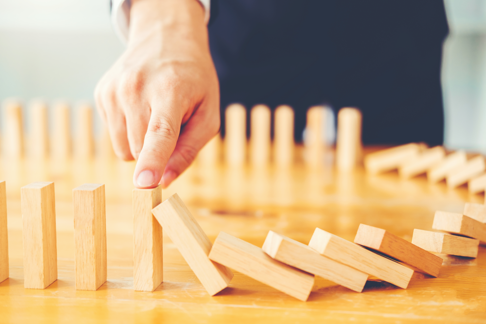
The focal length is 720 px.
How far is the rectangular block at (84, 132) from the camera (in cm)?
104.4
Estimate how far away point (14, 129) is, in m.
1.044
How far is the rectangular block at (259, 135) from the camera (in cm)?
102.8
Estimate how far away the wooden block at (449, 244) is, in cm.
58.4
